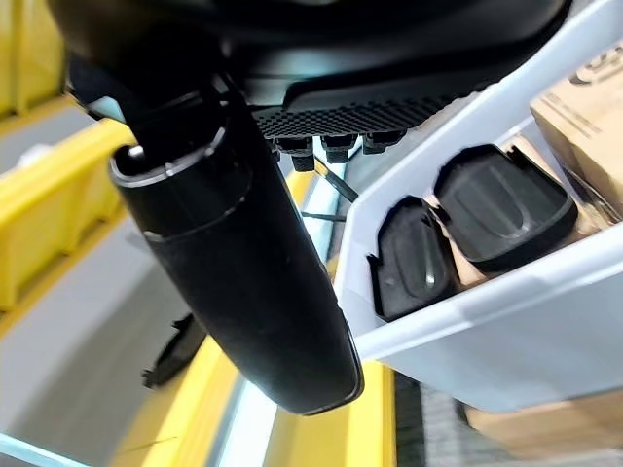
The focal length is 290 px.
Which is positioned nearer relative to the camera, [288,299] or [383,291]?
[288,299]

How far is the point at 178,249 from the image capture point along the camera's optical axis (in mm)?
61

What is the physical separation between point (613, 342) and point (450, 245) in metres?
0.226

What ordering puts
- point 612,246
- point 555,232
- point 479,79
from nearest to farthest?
point 479,79 → point 612,246 → point 555,232

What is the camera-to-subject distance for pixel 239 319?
7.0 centimetres

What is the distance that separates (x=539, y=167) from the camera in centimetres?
41.4

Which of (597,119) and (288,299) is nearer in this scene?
(288,299)

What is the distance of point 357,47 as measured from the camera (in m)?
0.053

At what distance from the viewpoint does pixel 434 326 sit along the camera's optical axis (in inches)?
13.20

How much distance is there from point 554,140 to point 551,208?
6.34 inches

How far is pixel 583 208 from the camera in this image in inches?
14.32

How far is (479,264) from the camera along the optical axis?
397 mm

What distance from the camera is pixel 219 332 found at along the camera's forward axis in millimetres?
74

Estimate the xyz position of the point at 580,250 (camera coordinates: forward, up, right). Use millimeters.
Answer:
(256, -7, 240)

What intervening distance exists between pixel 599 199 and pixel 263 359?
0.487m

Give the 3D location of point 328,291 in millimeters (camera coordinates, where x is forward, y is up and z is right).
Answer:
(79, -13, 5)

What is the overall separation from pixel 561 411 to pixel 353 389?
1.809ft

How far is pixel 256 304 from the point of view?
0.068 meters

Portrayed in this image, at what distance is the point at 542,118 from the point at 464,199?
16.2 cm

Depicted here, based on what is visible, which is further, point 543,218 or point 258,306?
point 543,218

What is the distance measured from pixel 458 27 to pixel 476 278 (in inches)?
16.95

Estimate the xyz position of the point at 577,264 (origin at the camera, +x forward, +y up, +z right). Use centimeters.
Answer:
(25.7, -1.9, 23.8)

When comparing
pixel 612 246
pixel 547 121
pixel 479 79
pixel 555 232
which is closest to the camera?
pixel 479 79
